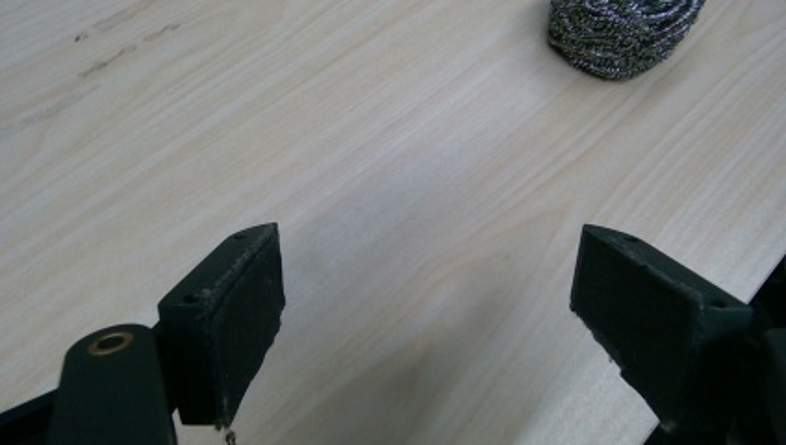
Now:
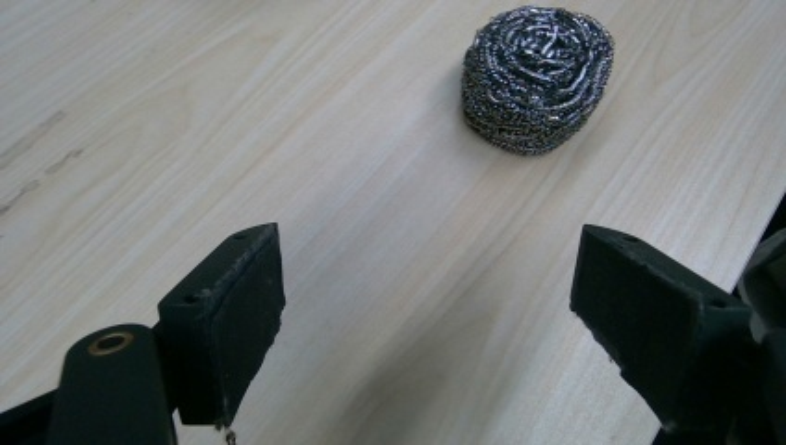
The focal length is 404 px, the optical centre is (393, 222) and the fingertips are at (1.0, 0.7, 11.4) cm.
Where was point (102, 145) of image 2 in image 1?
[198, 23]
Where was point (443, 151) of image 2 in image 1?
[523, 67]
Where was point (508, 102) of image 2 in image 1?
[605, 10]
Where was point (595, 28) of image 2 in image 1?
out of view
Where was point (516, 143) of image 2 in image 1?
[600, 62]
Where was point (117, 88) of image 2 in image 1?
out of view
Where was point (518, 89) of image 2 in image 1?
out of view
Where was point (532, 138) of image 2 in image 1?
[619, 55]
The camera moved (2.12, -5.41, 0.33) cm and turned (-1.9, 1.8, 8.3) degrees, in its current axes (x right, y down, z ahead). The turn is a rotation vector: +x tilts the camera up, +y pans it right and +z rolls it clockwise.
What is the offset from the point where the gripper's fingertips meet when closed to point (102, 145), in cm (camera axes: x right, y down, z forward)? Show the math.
In image 1: (198, 23)
Lens distortion: small
Corrected for the turn = (198, 23) rotated by (1.9, -1.8, -8.3) degrees = (150, 35)
Parallax in y = 35 − 145 = -110 px
Pixels from centre = 35 − 222 = -187 px
Depth = (focal length × move down − pixels from centre × move ahead) ÷ parallax = (404 × (-5.41) − (-187) × 0.33) ÷ (-110) = (-2185.64 − (-61.71)) ÷ (-110) = -2123.93 ÷ (-110) = 19.3 cm
Right of the camera ≈ -14.0 cm
Down from the camera ≈ -3.8 cm
From the fingertips = (right, down, depth) − fingertips = (-14.0, -3.8, 19.3) − (1.0, 0.7, 11.4) = (-15.0, -4.5, 7.9) cm
Between the fingers? no
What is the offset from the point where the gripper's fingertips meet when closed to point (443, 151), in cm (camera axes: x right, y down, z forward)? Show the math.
In image 1: (523, 67)
Lens distortion: small
Corrected for the turn = (523, 67) rotated by (1.9, -1.8, -8.3) degrees = (486, 36)
Parallax in y = 36 − 151 = -115 px
Pixels from centre = 36 − 222 = -186 px
Depth = (focal length × move down − pixels from centre × move ahead) ÷ parallax = (404 × (-5.41) − (-186) × 0.33) ÷ (-115) = (-2185.64 − (-61.38)) ÷ (-115) = -2124.26 ÷ (-115) = 18.5 cm
Right of the camera = (x − centre x) × depth ÷ focal length = (443 − 393) × 18.5 ÷ 404 = 2.3 cm
Down from the camera = (y − centre y) × depth ÷ focal length = (151 − 222) × 18.5 ÷ 404 = -3.3 cm
From the fingertips = (right, down, depth) − fingertips = (2.3, -3.3, 18.5) − (1.0, 0.7, 11.4) = (1.3, -4.0, 7.1) cm
Between the fingers? no
